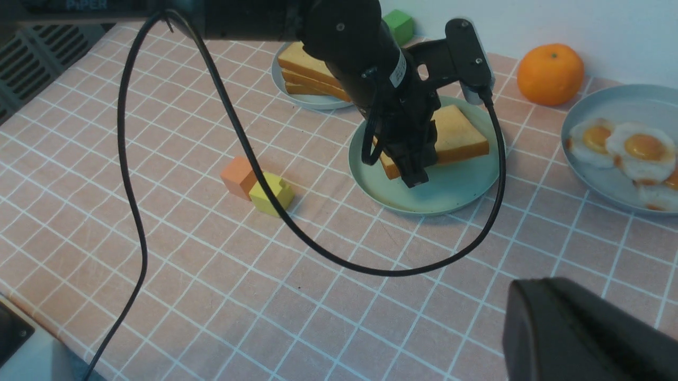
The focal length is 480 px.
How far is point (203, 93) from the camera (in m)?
0.69
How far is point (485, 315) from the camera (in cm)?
45.3
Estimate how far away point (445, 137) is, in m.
0.53
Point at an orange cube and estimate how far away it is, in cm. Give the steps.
Position in the image: (239, 178)
Edge pixels: (230, 162), (248, 193)
Apparent span = sqrt((248 - 230)**2 + (193 - 162)**2) = 36 px
Real span ~ 4.4 cm
Distance from the camera = focal length * real span / apparent span = 480 * 4.4 / 36 = 58.7 cm
